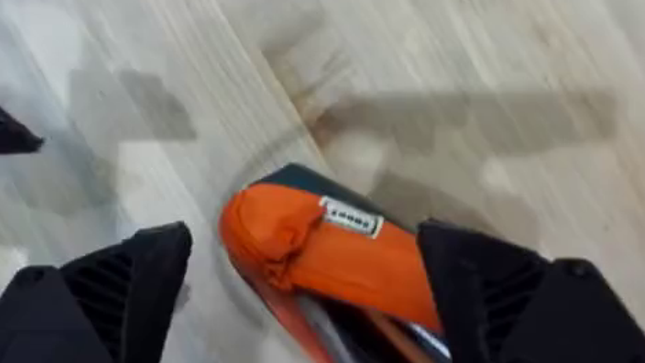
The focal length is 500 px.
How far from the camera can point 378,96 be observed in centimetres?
31.4

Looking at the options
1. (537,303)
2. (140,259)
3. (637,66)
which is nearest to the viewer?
(537,303)

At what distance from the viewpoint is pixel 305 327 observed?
9.48 inches

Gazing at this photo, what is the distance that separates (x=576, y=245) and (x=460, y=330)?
20.5 cm

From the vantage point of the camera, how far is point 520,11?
0.982 ft

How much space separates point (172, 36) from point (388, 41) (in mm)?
138

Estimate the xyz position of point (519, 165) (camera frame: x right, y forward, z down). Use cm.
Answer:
(11.7, 30.8, -0.9)

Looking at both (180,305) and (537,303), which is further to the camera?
(180,305)

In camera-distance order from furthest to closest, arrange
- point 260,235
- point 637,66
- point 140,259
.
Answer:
1. point 637,66
2. point 260,235
3. point 140,259

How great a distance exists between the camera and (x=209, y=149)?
330 mm

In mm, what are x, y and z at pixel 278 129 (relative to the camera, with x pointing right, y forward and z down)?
(-29, 323, -33)

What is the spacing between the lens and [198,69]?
0.325 meters

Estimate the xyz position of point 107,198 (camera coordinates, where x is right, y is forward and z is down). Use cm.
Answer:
(-14.9, 34.3, 1.2)

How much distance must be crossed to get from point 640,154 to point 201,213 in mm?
270

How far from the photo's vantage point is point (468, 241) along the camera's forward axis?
163 millimetres

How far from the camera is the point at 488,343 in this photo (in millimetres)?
124

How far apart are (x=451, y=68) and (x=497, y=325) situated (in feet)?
0.687

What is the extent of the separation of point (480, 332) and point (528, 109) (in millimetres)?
210

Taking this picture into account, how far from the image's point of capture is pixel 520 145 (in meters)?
0.306

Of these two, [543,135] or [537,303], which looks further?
[543,135]

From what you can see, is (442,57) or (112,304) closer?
(112,304)

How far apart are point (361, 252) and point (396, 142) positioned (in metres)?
0.093

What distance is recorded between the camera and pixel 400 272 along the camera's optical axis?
23.9 cm
